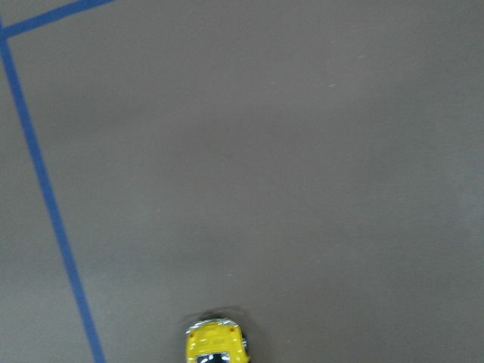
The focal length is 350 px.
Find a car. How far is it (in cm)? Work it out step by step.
Location: (215, 340)
Edges: (187, 340), (246, 340)
Span in pixels = 246 - 187 = 59 px
True span ≈ 4.7 cm
Distance = focal length × true span / span in pixels = 350 × 4.7 / 59 = 27.9 cm
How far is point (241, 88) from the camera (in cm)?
27.8
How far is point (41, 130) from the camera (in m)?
0.306
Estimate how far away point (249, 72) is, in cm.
27.7
